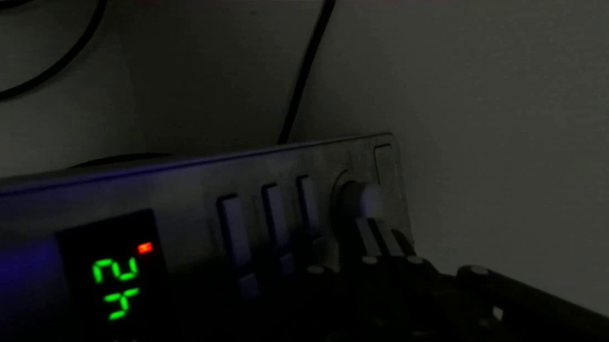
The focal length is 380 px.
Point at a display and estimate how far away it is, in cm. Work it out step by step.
Location: (111, 248)
Edges: (81, 315), (166, 298)
Span in pixels = sqrt((166 - 81)^2 + (315 - 298)^2) = 87 px
Physical span ≈ 2.2 cm
Depth = focal length * physical span / span in pixels = 380 * 2.2 / 87 = 9.6 cm
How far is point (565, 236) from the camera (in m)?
0.22
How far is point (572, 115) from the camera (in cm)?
20.7
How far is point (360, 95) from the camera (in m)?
0.28
